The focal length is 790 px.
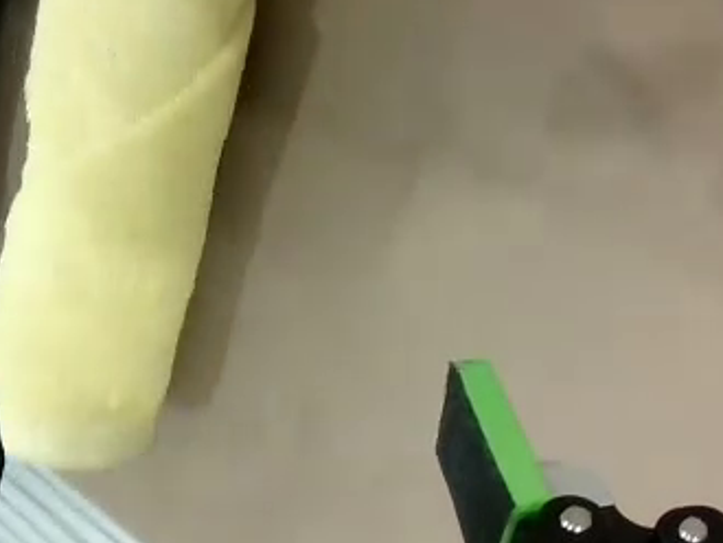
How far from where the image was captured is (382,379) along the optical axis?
295 mm

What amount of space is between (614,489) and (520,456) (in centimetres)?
15.4

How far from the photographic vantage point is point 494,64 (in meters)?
0.256

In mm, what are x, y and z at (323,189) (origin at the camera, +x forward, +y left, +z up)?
(295, 14, 30)

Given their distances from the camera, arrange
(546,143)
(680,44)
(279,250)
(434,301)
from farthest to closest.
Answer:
(279,250) → (434,301) → (546,143) → (680,44)

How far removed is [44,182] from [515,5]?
173mm

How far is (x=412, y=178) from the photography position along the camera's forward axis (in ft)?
0.909

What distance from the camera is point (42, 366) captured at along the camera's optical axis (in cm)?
28.4

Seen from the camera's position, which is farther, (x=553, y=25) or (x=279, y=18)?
(x=279, y=18)

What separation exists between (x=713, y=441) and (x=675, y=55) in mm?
121

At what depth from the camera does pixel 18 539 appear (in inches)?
26.40

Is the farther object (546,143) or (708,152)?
(546,143)

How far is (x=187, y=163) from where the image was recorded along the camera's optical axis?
27.1 centimetres

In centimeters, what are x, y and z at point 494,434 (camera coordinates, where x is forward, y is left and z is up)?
(12.9, -2.2, -2.7)

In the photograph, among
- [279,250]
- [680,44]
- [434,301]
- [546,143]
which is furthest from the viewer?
[279,250]

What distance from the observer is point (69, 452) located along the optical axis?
298 mm

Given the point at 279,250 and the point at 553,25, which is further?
the point at 279,250

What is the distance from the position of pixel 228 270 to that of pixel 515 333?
12.2 cm

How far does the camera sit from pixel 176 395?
34.7 cm

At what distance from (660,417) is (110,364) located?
0.650ft

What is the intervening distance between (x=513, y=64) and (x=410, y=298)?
89 mm

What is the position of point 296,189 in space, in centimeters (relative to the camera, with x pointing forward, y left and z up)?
(30.0, 2.4, 3.1)

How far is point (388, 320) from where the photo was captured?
290 millimetres
